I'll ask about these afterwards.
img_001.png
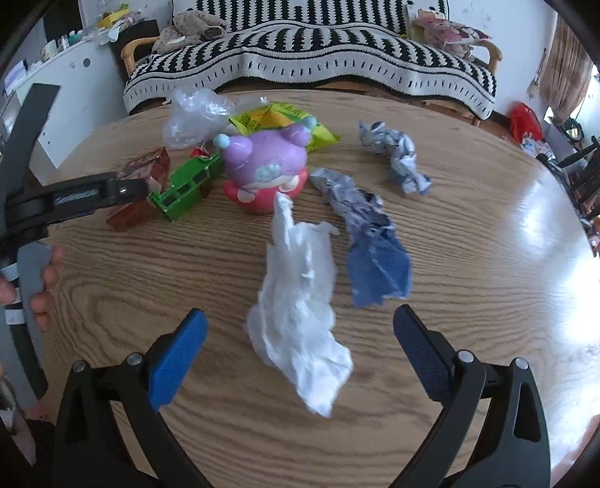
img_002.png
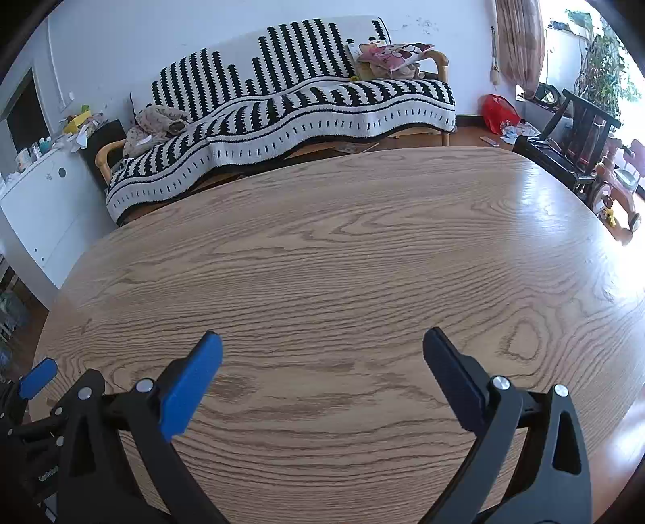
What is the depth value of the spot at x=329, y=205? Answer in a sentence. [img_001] The camera's distance to the spot at x=329, y=205 comes out to 18.2cm.
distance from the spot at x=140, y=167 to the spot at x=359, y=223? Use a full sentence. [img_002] The real-world distance between the spot at x=140, y=167 and the spot at x=359, y=223 is approximately 102.7cm.
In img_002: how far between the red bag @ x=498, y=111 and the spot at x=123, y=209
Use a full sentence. distance from the red bag @ x=498, y=111 to the spot at x=123, y=209 is roughly 267.2cm
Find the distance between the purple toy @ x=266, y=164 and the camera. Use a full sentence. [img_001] The camera sees the purple toy @ x=266, y=164 at a depth of 12.8cm.
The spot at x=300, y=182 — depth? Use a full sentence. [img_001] Seen from the camera, the spot at x=300, y=182 lies at a depth of 16.6cm.
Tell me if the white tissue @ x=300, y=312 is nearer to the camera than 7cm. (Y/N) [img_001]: N.
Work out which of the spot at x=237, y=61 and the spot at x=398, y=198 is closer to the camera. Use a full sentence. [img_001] Measured from the camera, the closer of the spot at x=237, y=61 and the spot at x=398, y=198 is the spot at x=398, y=198.
